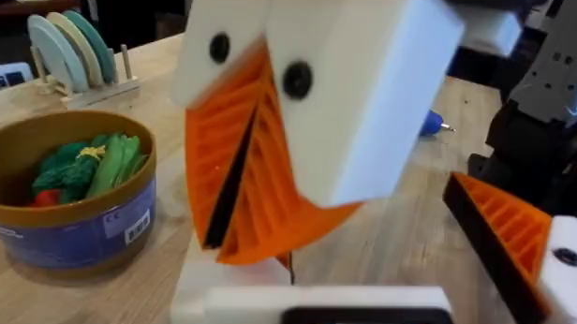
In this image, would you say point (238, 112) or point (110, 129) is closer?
point (238, 112)

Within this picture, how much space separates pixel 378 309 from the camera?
0.264 ft

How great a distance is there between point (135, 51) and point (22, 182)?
0.488m

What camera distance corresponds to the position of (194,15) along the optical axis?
0.148m

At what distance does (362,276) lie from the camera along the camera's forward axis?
34.0 cm

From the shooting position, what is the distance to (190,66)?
148 millimetres

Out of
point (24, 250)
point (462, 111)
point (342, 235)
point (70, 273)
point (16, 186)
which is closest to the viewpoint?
point (24, 250)

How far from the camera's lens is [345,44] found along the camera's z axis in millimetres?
92

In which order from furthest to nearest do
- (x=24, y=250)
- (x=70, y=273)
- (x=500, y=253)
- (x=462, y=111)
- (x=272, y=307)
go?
(x=462, y=111)
(x=70, y=273)
(x=24, y=250)
(x=500, y=253)
(x=272, y=307)

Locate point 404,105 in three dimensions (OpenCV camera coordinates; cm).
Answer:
(3.2, -1.6, 9.4)

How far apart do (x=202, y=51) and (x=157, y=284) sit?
23.7 centimetres

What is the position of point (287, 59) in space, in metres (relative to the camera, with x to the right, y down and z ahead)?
(0.000, -0.032, 0.107)

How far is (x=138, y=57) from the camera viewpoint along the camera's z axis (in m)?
0.704

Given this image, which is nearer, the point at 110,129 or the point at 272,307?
the point at 272,307

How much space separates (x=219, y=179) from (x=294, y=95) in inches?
2.34

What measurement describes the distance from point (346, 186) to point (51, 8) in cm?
160.2

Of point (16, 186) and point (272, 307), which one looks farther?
point (16, 186)

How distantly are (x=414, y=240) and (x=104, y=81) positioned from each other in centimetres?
51.5

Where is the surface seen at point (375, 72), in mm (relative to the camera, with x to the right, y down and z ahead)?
(22, -23, 87)

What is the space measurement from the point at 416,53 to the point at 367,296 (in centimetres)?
6.3

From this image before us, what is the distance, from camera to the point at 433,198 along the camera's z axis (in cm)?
45.8

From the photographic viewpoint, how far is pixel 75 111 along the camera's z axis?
33.2 cm

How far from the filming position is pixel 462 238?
15.86 inches
